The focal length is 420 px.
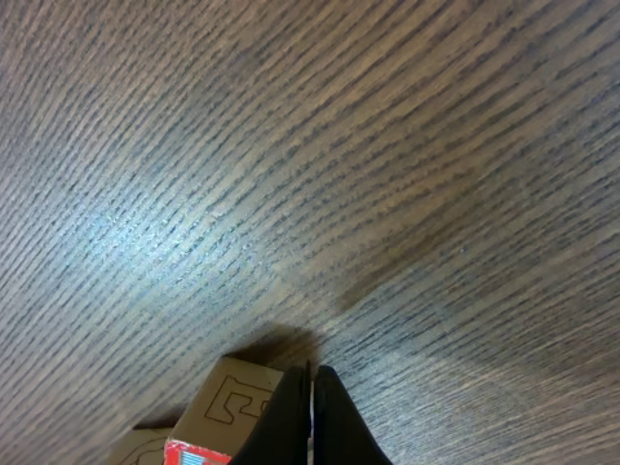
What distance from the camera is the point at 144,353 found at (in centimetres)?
12.8

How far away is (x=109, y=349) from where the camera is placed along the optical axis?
0.429ft

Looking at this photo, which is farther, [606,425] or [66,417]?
[66,417]

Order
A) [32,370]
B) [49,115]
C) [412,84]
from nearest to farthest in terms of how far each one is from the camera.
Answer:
[412,84] → [49,115] → [32,370]

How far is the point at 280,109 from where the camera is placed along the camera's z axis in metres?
0.09

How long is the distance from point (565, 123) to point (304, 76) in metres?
0.05

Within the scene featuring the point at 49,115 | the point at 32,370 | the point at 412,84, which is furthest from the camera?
the point at 32,370

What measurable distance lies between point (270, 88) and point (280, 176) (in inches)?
0.78

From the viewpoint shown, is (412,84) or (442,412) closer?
(412,84)

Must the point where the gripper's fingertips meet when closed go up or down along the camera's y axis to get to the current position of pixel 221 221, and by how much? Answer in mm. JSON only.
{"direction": "up", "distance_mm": 37}

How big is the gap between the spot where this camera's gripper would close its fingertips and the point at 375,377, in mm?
26

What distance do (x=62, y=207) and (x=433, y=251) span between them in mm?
99

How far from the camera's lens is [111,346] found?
0.426ft

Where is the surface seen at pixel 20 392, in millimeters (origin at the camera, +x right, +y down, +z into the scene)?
(-103, 57, 148)

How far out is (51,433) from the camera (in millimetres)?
152

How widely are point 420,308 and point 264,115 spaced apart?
0.194 feet

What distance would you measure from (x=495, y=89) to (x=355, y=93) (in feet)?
0.09

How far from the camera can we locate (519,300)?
0.10 meters

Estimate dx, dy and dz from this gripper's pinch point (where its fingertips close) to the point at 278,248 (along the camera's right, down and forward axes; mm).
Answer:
(-8, -31, 11)

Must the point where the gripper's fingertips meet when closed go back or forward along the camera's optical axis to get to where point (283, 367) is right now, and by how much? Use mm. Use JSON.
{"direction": "forward", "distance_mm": 24}

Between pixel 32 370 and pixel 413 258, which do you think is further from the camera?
pixel 32 370

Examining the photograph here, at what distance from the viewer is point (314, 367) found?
0.12m

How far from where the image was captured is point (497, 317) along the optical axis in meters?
0.10

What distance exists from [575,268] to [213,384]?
0.09 m

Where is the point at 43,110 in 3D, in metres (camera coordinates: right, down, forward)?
(-0.068, -0.031, 0.106)

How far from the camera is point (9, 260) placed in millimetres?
126

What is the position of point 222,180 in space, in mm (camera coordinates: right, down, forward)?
(-21, -13, 102)
